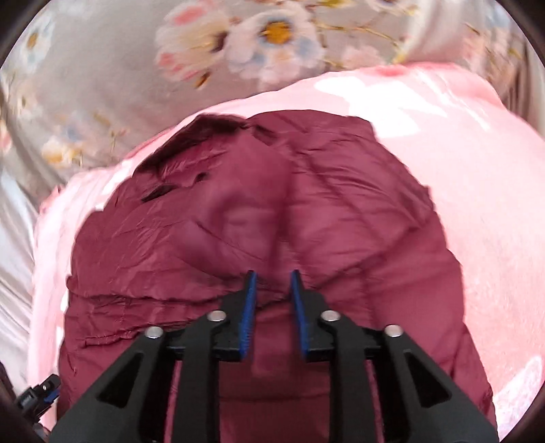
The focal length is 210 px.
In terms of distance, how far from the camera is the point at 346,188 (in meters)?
0.167

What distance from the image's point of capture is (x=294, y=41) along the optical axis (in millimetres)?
323

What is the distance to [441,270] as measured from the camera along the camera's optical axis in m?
0.104

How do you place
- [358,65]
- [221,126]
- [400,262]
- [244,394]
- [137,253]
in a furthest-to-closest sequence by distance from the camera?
[358,65] → [221,126] → [137,253] → [400,262] → [244,394]

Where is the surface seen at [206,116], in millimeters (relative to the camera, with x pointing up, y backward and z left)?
(160, -281, 101)

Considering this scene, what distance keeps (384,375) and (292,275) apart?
0.076m

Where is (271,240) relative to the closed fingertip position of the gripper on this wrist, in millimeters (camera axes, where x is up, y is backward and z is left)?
(22, -23, 2)

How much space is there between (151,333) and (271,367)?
75 millimetres

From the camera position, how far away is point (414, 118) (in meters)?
0.240

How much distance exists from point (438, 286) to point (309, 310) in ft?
0.300

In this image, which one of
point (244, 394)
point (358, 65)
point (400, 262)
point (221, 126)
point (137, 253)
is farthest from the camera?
point (358, 65)

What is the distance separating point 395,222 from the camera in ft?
0.464

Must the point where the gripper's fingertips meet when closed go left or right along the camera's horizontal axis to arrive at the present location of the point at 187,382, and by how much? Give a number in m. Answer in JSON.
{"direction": "left", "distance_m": 0.026}

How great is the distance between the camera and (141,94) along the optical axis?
338 millimetres

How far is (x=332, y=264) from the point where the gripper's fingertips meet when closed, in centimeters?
4.1

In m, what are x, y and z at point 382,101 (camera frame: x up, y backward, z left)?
(0.210, -0.290, -0.193)

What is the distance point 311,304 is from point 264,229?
2.92 inches

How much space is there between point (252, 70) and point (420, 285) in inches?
18.91

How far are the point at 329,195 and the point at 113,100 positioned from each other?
0.512 metres

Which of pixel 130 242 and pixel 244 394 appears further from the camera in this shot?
pixel 130 242

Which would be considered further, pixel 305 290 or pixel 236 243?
pixel 236 243

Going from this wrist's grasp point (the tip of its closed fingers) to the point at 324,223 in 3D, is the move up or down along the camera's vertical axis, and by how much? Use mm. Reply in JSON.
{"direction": "up", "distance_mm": 35}

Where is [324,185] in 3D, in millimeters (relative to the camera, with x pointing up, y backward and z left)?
(31, -177, -45)

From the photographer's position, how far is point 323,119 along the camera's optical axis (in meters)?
0.251

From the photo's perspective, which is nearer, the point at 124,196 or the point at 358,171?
the point at 358,171

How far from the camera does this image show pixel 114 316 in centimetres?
15.8

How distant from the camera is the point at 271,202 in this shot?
0.161m
